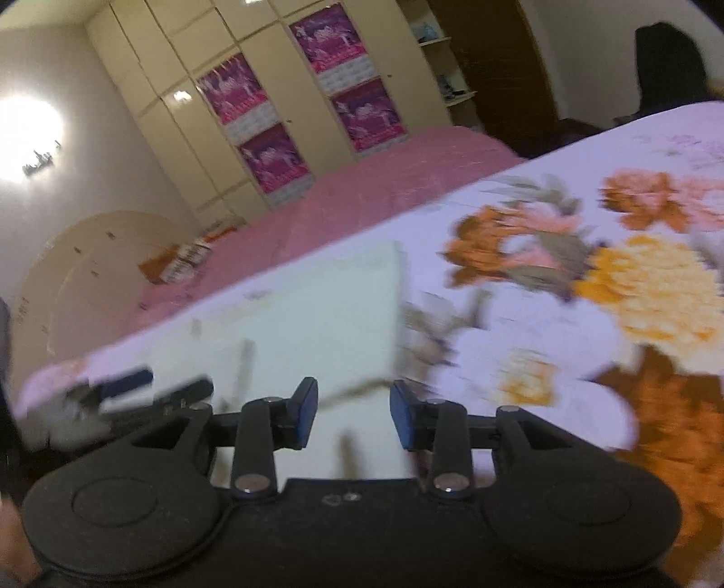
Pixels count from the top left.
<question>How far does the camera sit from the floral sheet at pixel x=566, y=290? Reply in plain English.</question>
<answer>0.19m or so.</answer>
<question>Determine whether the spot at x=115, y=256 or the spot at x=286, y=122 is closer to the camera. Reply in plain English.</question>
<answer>The spot at x=115, y=256.</answer>
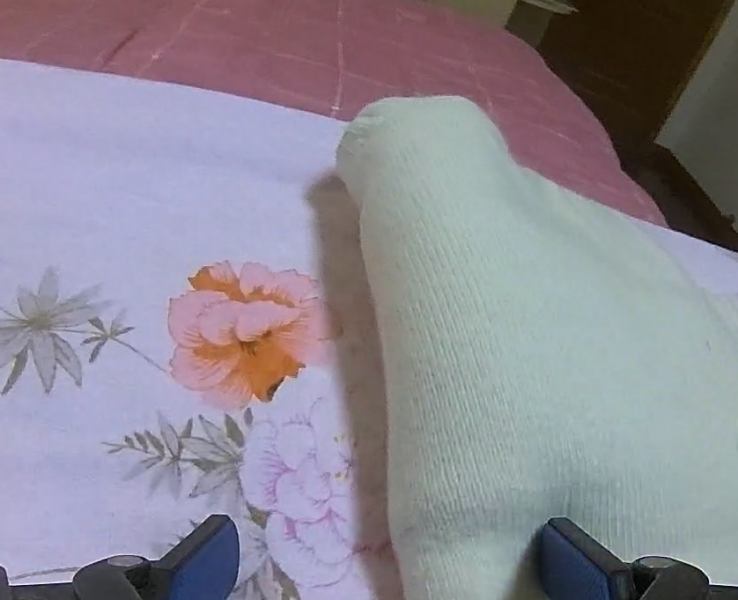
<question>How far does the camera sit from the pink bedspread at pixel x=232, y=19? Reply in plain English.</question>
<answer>1.21m or so.</answer>
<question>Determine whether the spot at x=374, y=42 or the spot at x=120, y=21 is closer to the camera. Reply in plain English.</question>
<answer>The spot at x=120, y=21.</answer>
